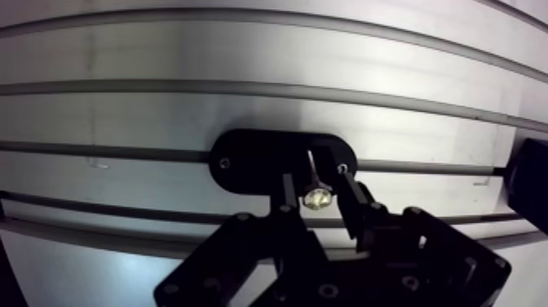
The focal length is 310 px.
**Tell me how far into the scene point (301, 52) sits, measured from the camera. (Unit: inches) Round it. Number only.**
8

**distance camera the black oval holder located at (252, 159)
(Unit: inches) Round it. Number only.**
8

**If I drew a straight line from the black oval holder located at (252, 159) to point (476, 238), how long would it be (inches)? Round it. Number only.**
10

